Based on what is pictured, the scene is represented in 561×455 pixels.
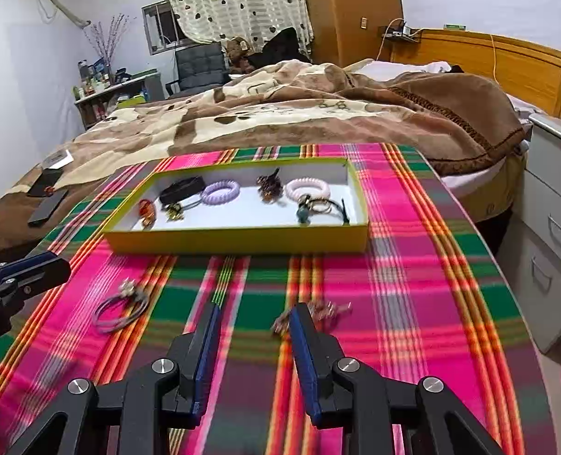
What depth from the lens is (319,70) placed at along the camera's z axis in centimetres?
128.8

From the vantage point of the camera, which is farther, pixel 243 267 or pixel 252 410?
pixel 243 267

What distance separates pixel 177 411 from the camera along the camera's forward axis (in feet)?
0.20

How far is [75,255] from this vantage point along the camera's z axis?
0.963 feet

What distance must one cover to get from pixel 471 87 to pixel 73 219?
3.463ft

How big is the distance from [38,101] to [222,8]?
178.0cm

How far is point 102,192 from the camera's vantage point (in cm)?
43.7

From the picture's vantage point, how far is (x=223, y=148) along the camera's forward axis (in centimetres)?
69.9

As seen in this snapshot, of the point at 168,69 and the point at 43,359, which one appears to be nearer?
the point at 43,359

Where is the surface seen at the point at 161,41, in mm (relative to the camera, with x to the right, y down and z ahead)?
(-1091, -1826, 2149)

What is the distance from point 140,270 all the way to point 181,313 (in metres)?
0.08

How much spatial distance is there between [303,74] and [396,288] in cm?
132.0

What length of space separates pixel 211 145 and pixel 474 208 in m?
0.74

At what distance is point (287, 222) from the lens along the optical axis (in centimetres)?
30.4

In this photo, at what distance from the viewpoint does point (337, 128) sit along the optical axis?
73.4 cm

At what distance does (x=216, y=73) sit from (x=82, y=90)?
1267 millimetres

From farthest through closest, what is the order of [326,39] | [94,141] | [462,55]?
[326,39] > [462,55] > [94,141]

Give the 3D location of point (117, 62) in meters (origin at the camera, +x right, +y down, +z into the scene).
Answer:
(-1.527, -1.644, 2.092)

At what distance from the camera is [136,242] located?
27.2 centimetres

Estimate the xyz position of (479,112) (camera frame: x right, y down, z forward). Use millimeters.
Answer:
(590, -338, 631)

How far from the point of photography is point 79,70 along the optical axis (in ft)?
6.16

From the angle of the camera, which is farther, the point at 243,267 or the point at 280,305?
the point at 243,267

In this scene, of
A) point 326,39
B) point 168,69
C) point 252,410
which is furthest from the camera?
point 168,69
